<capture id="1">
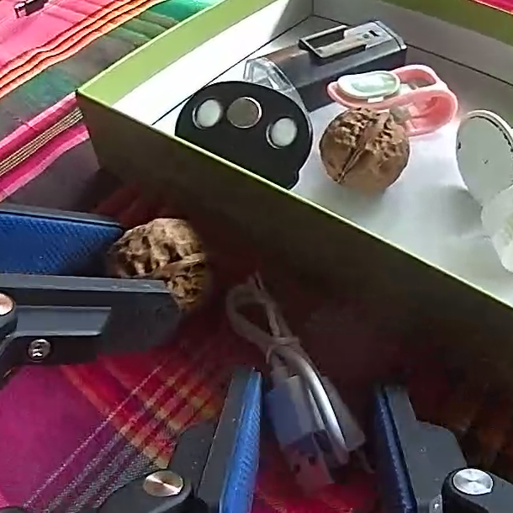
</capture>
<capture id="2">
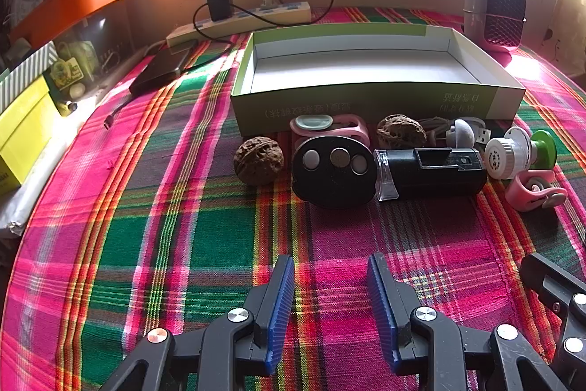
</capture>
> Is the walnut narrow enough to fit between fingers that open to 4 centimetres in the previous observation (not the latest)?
Yep.
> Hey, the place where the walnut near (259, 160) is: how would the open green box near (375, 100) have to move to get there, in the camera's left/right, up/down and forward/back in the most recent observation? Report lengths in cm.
left 7.0, then down 4.5, then back 3.1
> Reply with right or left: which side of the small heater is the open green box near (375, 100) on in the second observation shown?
left
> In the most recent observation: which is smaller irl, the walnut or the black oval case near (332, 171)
walnut
